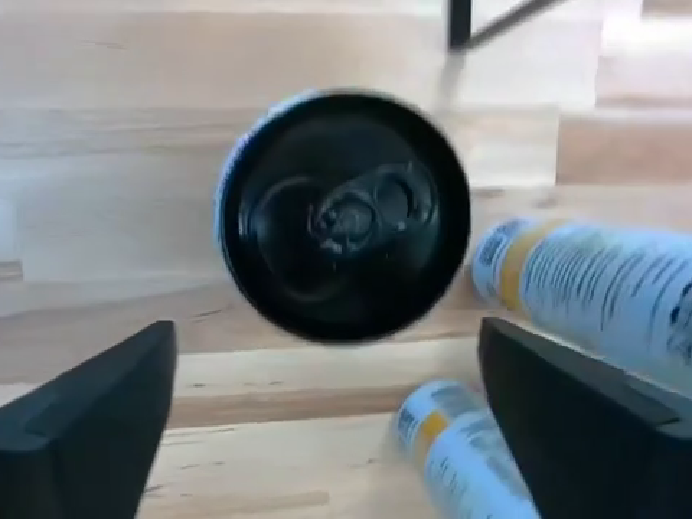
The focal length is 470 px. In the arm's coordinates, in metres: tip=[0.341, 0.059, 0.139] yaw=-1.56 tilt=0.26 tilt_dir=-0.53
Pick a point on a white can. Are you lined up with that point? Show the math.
White can: at (450, 437)
Spot straight below the gripper: (266, 264)
Gap right in the image ≈ 0.083 m
Gap up in the image ≈ -0.080 m
Image right, in the arm's axes = (cos(yaw), sin(yaw)) = (cos(-1.56), sin(-1.56)) = (0.011, -1.000)
Image up, in the arm's axes = (-sin(yaw), cos(yaw)) = (1.000, 0.011)
Move = gap right · image right + gap up · image up = 0.083 · (0.011, -1.000) + (-0.080) · (1.000, 0.011) = (-0.079, -0.084) m
New position = tip + move = (0.341, 0.059) + (-0.079, -0.084) = (0.262, -0.025) m
Length of the move = √((-0.079)² + (-0.084)²) = 0.115 m
Lined up (within 0.02 m)? 0.115 ≥ 0.02, so no
